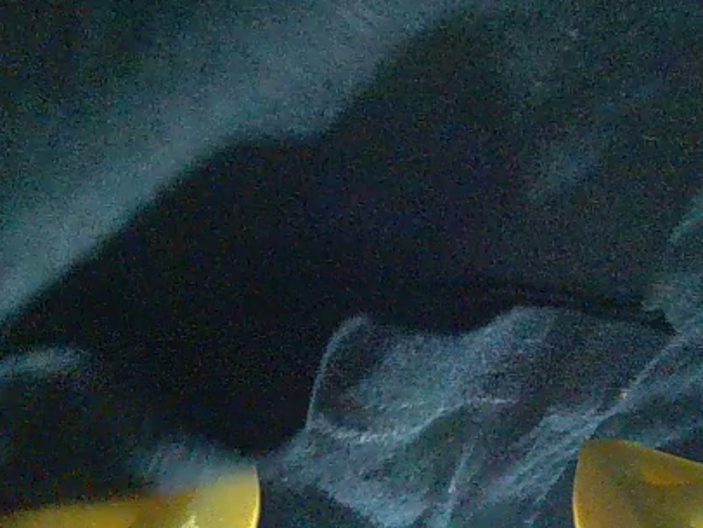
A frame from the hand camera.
**Question:** From this vantage point, how far off is the spot at (651, 173) (inches)? Format: JSON
**Answer:** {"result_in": 4}

**Question:** Please compute the straight-line distance between the spot at (468, 303) and the spot at (662, 28). Measure in inches. Format: JSON
**Answer:** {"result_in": 2}

**Question:** Checking: how far is the spot at (468, 303) from my camera right now (inches)? Format: JSON
**Answer:** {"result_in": 4}

**Question:** Compute the norm of the vector from the spot at (270, 206) to the spot at (665, 156). Measure in inches. Format: JSON
**Answer:** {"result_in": 3}

**Question:** Give the depth of the spot at (662, 28) relative to the camera. Measure in inches. Format: JSON
**Answer:** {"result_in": 3}

**Question:** how far away is the spot at (182, 357) from the camera in this shot
Measure in inches. Format: JSON
**Answer:** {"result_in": 3}

